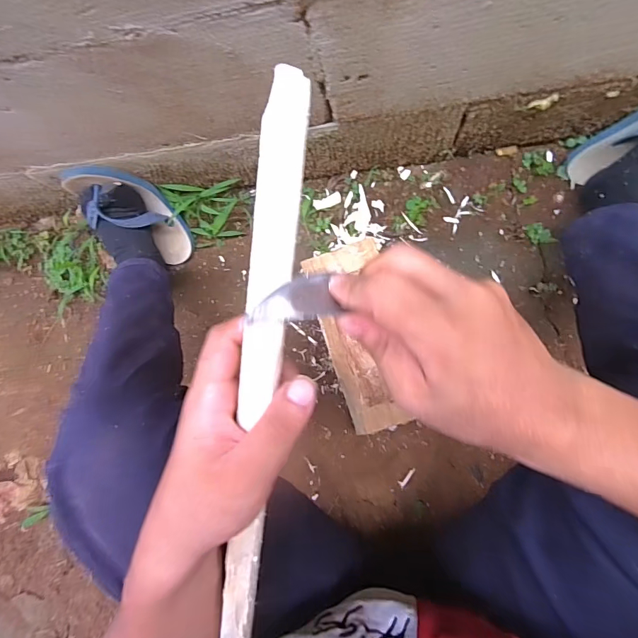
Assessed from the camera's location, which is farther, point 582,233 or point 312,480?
point 312,480

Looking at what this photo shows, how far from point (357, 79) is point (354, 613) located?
18.85 inches

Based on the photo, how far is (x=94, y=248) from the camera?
74.2 cm

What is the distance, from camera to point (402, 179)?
2.057ft

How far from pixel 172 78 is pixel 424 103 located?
0.27 m

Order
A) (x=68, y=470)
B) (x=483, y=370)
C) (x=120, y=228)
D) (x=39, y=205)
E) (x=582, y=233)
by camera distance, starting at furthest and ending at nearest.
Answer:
(x=39, y=205) > (x=120, y=228) > (x=582, y=233) > (x=68, y=470) > (x=483, y=370)

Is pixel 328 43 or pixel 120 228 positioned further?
pixel 120 228

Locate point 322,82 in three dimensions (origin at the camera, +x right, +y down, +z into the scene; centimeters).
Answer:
(0.3, -23.3, 36.7)

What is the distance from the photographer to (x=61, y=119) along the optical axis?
404 mm

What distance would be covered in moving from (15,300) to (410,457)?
826mm

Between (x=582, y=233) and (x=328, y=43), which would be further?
(x=582, y=233)

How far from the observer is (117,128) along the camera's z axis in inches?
17.02

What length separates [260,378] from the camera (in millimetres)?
217

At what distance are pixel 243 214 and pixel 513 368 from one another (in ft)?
1.82

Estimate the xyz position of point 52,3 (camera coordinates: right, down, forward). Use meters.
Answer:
(-0.179, -0.213, 0.243)

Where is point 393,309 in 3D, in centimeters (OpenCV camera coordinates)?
(3.3, -0.6, 17.7)

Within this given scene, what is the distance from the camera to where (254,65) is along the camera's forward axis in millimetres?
331

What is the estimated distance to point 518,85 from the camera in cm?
40.4

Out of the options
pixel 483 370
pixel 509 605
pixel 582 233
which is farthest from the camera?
pixel 582 233

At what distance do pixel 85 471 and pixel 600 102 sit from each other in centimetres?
64.7

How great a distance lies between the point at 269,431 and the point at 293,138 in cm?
14.7

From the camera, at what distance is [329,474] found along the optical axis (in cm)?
63.6

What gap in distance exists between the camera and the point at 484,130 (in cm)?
51.0
